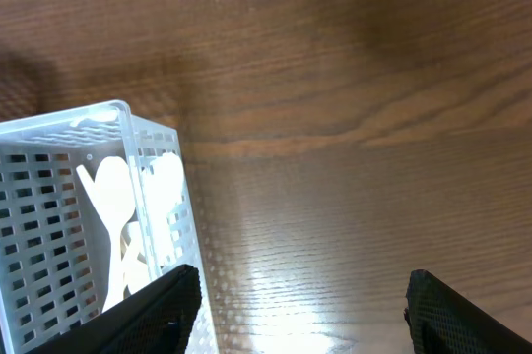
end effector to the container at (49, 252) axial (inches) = 5.4
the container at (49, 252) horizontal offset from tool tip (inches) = left 8.2
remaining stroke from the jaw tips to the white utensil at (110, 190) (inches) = 7.0
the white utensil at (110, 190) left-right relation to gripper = left
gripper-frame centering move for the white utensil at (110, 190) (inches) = left 6.7, then down 2.3
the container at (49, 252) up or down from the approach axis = down
